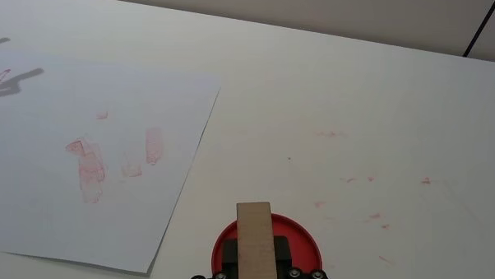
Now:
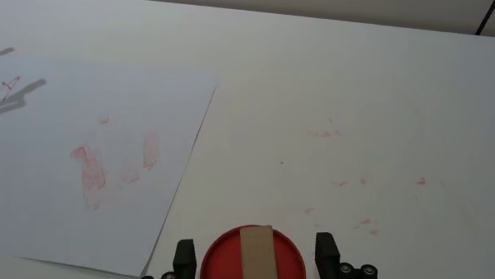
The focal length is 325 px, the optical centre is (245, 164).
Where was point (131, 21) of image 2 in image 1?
[129, 24]
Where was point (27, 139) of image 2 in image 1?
[18, 131]
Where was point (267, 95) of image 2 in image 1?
[270, 97]
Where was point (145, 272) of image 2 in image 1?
[150, 268]
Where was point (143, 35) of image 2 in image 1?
[142, 38]
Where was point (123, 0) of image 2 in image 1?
[121, 5]
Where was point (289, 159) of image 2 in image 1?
[295, 157]
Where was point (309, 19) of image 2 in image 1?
[306, 31]
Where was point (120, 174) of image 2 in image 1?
[121, 168]
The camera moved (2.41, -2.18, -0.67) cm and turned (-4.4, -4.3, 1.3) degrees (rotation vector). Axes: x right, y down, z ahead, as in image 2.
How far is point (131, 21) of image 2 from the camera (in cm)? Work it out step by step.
Same point in image 1: (129, 24)
Lens distortion: small
With the camera's turn undone = (129, 24) rotated by (4.4, 4.3, -1.3) degrees = (149, 0)
Parallax in y = 0 - 21 = -21 px
Pixels from centre = 0 - 164 = -164 px
Depth = (focal length × move down - pixels from centre × move ahead) / parallax = (325 × (-2.18) - (-164) × (-0.67)) / (-21) = (-708.5 - 109.88) / (-21) = -818.38 / (-21) = 39.0 cm
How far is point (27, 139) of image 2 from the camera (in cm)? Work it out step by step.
Same point in image 1: (18, 131)
Lens distortion: small
With the camera's turn undone = (18, 131) rotated by (4.4, 4.3, -1.3) degrees = (50, 112)
Parallax in y = 112 - 139 = -27 px
Pixels from centre = 112 - 164 = -52 px
Depth = (focal length × move down - pixels from centre × move ahead) / parallax = (325 × (-2.18) - (-52) × (-0.67)) / (-27) = (-708.5 - 34.84) / (-27) = -743.34 / (-27) = 27.5 cm
